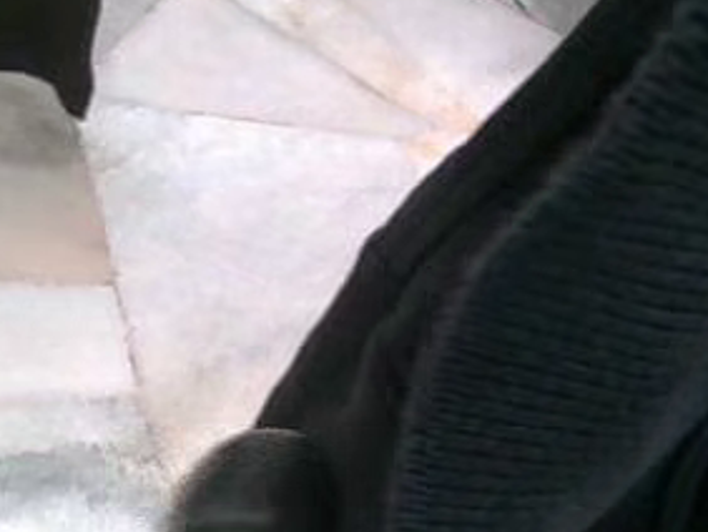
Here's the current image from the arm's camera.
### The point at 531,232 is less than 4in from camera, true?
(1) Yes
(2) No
1

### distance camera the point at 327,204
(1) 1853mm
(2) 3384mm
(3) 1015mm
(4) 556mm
3

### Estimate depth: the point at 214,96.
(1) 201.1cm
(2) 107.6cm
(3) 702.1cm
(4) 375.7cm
2

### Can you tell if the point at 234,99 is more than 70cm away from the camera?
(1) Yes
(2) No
1

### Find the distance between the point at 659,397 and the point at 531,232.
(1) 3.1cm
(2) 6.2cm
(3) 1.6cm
3

